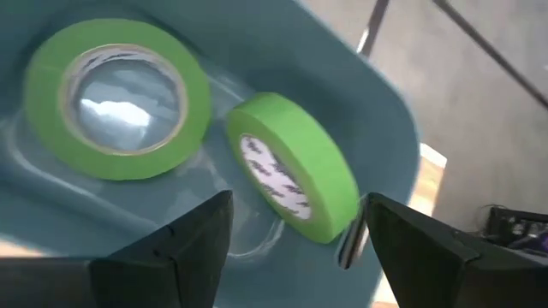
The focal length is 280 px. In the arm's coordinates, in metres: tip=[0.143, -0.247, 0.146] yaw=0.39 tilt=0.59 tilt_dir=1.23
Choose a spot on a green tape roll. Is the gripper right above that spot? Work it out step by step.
Green tape roll: at (289, 157)
Going straight down, the gripper lands at: (218, 185)
Offset right in the image ≈ 0.019 m
Offset up in the image ≈ 0.020 m
Image right, in the arm's axes = (cos(yaw), sin(yaw)) = (cos(0.39), sin(0.39)) = (0.925, 0.380)
Image up, in the arm's axes = (-sin(yaw), cos(yaw)) = (-0.380, 0.925)
Move = offset right * image right + offset up * image up = 0.019 * (0.925, 0.380) + 0.020 * (-0.380, 0.925) = (0.010, 0.026) m
New position = tip + move = (0.143, -0.247) + (0.010, 0.026) = (0.153, -0.221) m
Distance to move = sqrt(0.010^2 + 0.026^2) = 0.028 m
Lined up (within 0.02 m)? 0.028 >= 0.02, so no
